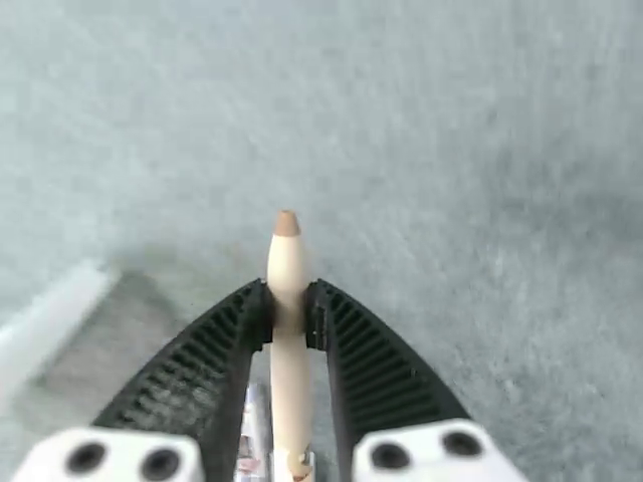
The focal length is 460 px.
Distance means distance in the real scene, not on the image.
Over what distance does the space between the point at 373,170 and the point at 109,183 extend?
15.2 centimetres

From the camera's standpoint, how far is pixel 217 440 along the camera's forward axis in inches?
3.33

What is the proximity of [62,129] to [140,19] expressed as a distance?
0.08 m

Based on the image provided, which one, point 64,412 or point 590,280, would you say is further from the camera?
point 64,412

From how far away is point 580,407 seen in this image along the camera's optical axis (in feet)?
0.62

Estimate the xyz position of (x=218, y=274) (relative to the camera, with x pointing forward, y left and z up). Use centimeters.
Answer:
(23.8, 5.1, -2.0)

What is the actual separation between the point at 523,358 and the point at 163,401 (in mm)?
161

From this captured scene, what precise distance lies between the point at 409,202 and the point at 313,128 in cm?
6.1

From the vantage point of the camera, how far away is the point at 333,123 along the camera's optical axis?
0.23 m

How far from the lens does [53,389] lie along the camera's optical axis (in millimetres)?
261

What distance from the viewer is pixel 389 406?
0.287 feet

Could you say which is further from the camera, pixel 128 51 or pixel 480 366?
pixel 128 51

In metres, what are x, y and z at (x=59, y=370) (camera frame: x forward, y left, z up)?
(0.261, 0.146, -0.076)

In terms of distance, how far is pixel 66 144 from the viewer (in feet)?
0.89

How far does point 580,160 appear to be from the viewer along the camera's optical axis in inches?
7.64

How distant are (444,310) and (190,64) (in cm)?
18.6

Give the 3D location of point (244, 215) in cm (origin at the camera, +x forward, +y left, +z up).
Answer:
(23.6, 3.7, 1.1)

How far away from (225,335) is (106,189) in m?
0.19

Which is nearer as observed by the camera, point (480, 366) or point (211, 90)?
point (480, 366)

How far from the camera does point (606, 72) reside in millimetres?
193

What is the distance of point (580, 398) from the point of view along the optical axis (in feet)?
0.62
